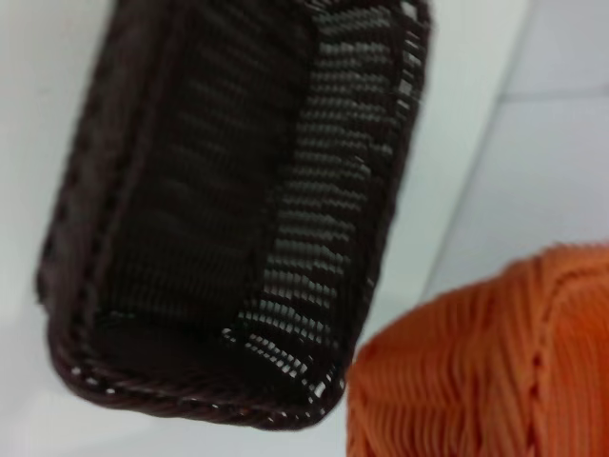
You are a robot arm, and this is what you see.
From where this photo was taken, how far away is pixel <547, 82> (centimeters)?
About 57.6 cm.

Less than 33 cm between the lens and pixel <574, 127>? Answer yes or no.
No.

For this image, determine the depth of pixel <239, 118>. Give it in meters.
About 0.371 m.

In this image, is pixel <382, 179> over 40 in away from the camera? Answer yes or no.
No.

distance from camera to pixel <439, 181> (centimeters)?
About 55.7 cm.

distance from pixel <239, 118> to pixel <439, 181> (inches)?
About 10.0 in.

